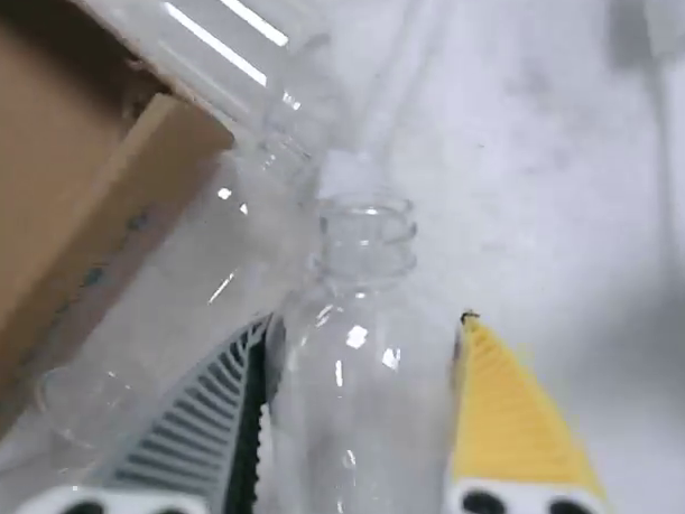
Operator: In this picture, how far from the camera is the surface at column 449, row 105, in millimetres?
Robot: 169
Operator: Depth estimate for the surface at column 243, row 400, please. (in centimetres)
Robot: 9.8
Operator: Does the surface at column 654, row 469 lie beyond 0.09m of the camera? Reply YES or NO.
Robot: YES.
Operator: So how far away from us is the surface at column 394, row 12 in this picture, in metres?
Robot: 0.171
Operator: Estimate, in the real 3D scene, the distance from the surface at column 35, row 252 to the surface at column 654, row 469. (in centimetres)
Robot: 22.1
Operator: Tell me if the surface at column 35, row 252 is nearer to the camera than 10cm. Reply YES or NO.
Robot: NO.
